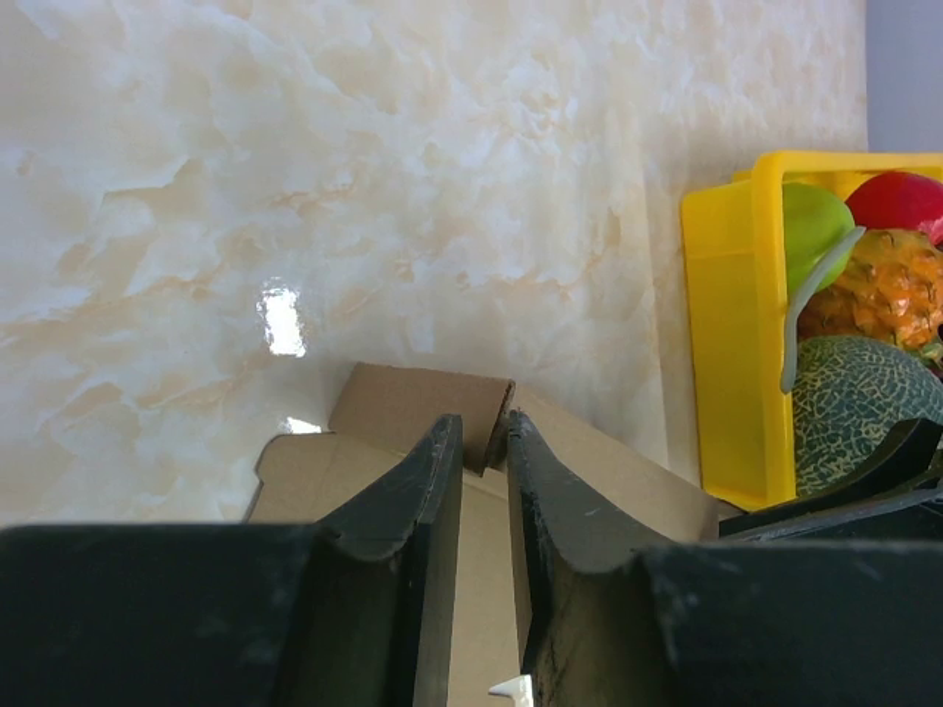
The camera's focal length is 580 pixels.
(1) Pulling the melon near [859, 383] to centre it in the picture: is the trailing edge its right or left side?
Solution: right
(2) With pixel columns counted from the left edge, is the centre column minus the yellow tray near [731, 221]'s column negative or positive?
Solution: negative
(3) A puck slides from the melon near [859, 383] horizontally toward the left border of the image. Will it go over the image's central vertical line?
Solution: yes
